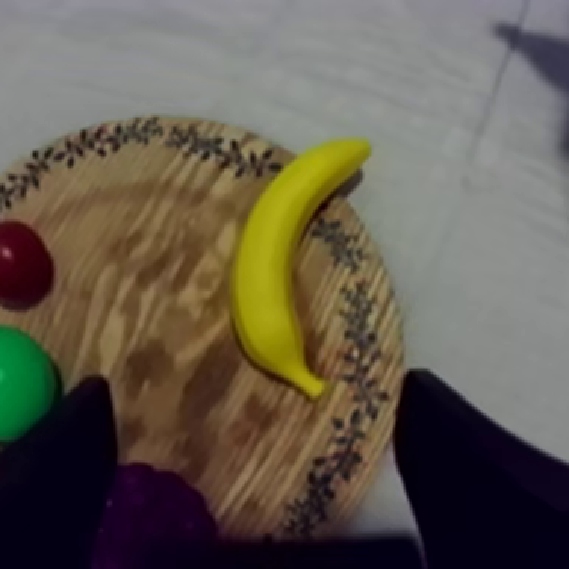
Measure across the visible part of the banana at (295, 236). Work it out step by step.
Real size ~ 13.7 cm
Edges: (270, 374), (312, 148)
Size in pixels = sqrt((312 - 270)**2 + (374 - 148)**2) = 230 px
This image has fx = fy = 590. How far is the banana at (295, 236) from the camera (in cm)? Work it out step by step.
Distance from the camera = focal length * real size / size in pixels = 590 * 13.7 / 230 = 35.1 cm
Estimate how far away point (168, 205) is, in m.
0.381
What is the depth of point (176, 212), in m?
0.378
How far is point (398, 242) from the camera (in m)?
0.365
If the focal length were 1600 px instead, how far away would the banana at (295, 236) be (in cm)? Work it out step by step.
Distance from the camera = focal length * real size / size in pixels = 1600 * 13.7 / 230 = 95.3 cm
